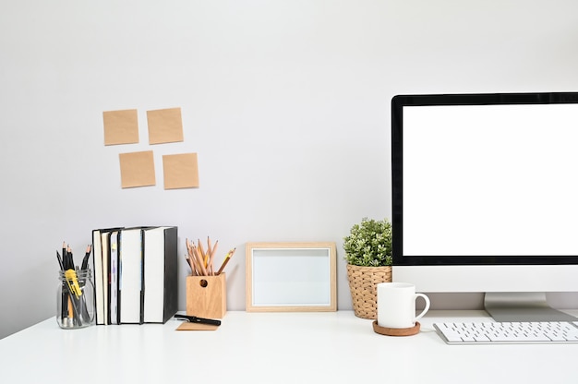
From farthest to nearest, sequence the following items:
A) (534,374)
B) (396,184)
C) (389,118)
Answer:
1. (389,118)
2. (396,184)
3. (534,374)

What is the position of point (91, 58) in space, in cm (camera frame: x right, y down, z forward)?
(-53, -36, 150)

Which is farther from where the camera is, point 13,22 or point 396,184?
point 13,22

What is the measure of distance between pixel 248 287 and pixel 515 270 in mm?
644

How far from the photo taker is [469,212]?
1254mm

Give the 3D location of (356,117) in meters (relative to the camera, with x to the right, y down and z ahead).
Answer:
(0.18, -0.20, 1.46)

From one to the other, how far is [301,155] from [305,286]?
0.34 meters

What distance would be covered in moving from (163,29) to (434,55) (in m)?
0.72

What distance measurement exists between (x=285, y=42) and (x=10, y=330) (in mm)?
1073

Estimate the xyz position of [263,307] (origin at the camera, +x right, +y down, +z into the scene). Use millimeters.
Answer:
(-65, 295, 1415)

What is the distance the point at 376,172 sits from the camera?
1461mm

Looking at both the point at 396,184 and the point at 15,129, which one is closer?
the point at 396,184

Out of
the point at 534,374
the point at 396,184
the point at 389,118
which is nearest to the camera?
the point at 534,374

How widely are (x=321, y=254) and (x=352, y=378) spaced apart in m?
0.59

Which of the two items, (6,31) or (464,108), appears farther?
(6,31)

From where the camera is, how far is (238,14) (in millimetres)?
1479

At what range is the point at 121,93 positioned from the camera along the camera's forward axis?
4.89 ft

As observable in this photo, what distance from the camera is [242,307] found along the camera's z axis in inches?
57.5

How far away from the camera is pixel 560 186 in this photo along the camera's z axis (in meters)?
1.25

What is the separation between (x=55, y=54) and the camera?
1499mm

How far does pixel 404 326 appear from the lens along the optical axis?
1.14 m

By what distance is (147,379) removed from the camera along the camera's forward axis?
34.9 inches

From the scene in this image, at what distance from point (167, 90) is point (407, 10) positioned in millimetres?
668
